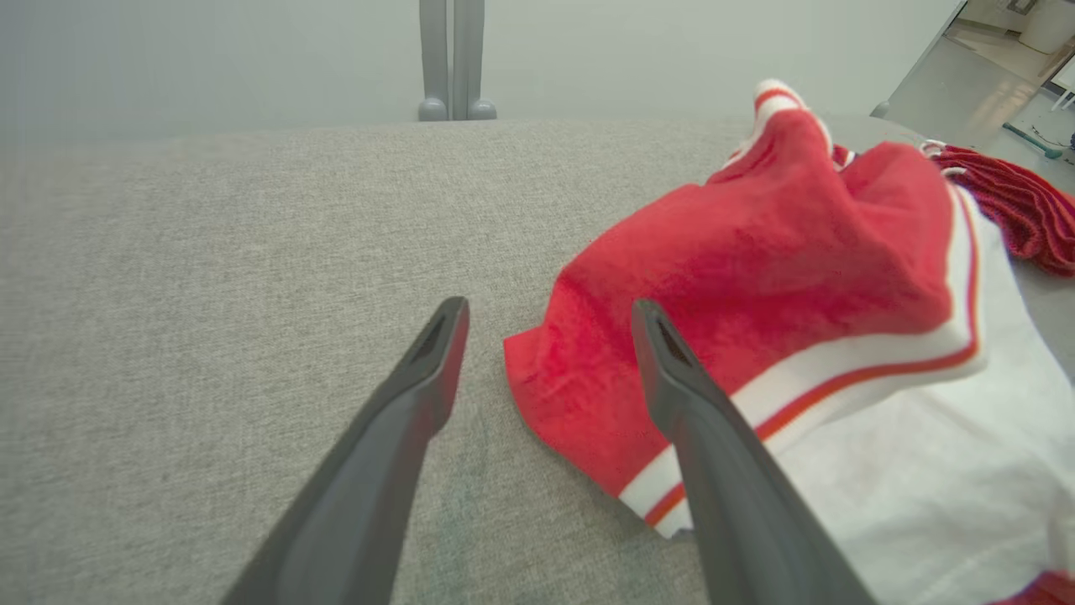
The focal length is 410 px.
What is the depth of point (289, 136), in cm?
26.0
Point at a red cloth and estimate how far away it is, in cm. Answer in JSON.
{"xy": [804, 259], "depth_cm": 8.4}
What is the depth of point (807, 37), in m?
0.693
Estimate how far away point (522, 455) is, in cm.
14.4
